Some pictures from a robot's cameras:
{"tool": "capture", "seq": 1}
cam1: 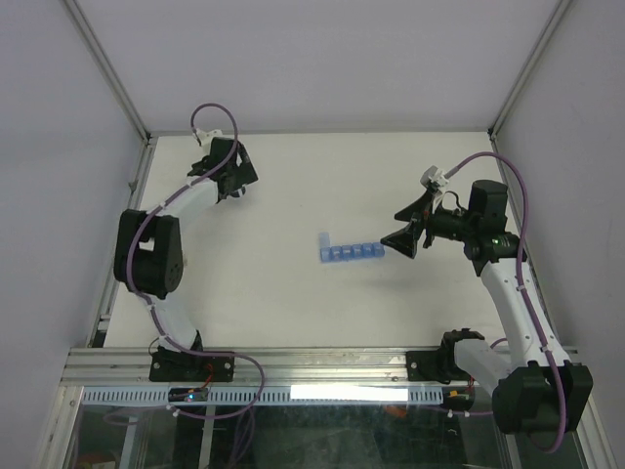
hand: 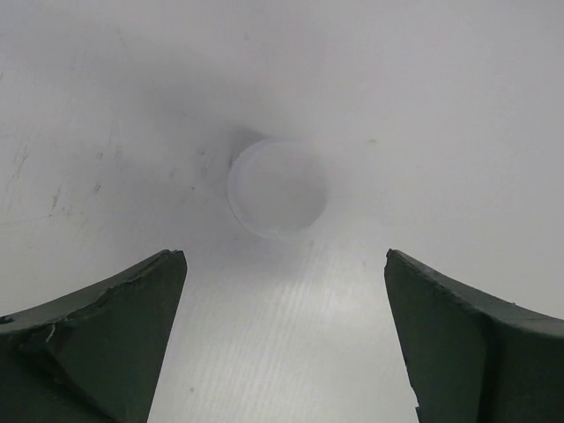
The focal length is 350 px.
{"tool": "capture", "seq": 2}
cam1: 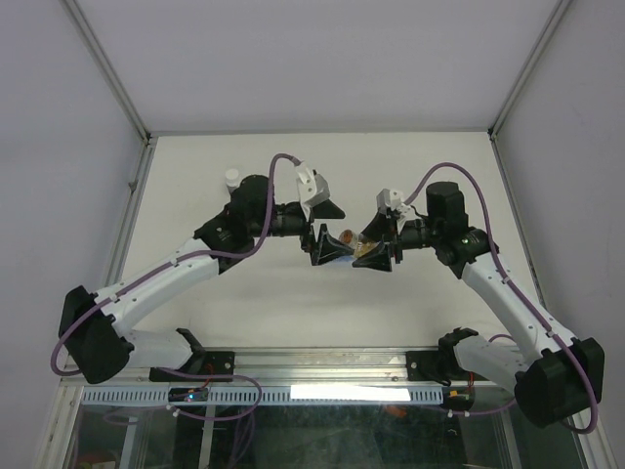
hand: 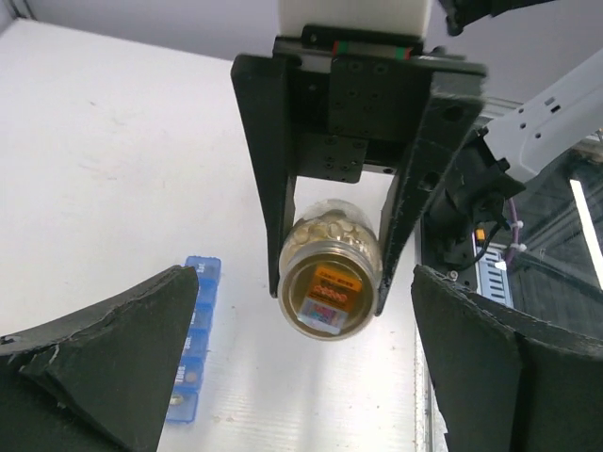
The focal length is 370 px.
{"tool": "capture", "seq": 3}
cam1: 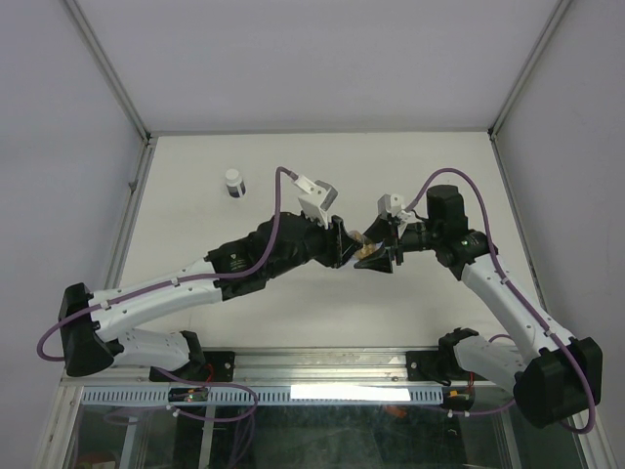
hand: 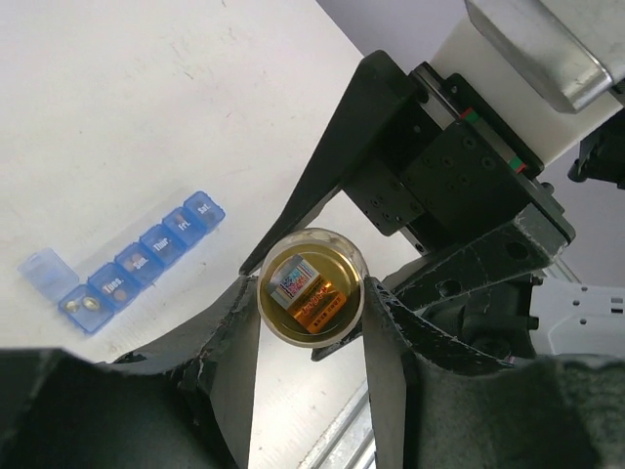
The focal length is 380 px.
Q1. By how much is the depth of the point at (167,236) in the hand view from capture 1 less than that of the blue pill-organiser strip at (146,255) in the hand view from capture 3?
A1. 13.6 cm

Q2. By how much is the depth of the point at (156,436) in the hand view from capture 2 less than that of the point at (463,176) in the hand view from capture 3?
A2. 3.9 cm

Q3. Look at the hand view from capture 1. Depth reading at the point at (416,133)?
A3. 24.4 cm

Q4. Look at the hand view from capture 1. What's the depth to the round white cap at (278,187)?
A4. 23.1 cm

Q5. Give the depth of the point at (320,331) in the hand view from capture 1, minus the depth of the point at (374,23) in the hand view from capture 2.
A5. 9.6 cm

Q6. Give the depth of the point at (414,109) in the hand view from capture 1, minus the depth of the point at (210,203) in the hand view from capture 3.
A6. -15.9 cm

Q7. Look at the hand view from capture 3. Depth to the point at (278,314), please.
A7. 14.2 cm

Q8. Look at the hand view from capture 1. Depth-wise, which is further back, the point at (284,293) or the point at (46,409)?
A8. The point at (284,293)

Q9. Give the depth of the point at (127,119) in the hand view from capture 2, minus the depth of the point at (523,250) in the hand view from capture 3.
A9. 40.8 cm

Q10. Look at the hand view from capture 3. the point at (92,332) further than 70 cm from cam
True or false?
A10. False

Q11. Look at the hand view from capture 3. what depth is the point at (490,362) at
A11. 6.9 cm

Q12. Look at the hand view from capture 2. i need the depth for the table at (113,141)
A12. 51.9 cm

